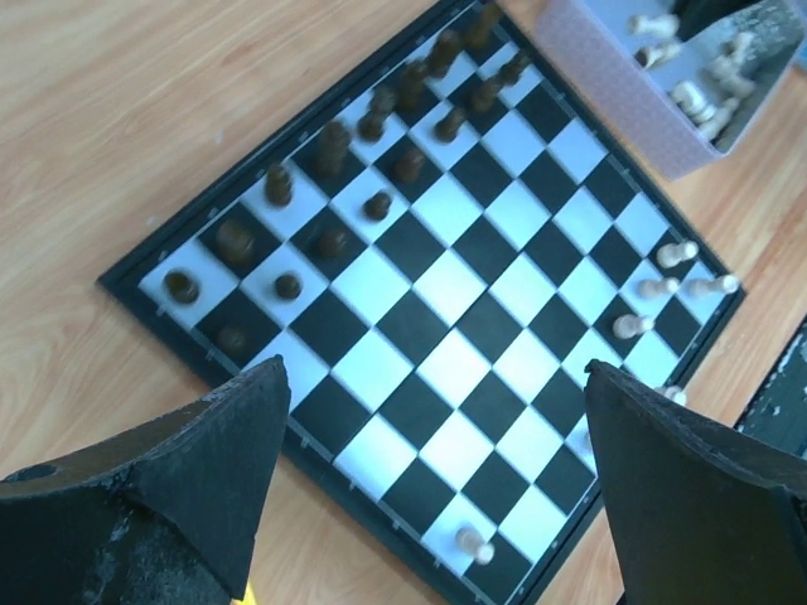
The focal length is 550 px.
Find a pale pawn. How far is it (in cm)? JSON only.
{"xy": [470, 542], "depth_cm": 31.9}
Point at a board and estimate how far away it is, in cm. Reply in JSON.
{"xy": [438, 334], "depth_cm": 33.9}
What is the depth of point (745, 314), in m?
0.45
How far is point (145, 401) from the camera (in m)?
0.30
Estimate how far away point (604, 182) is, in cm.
39.4
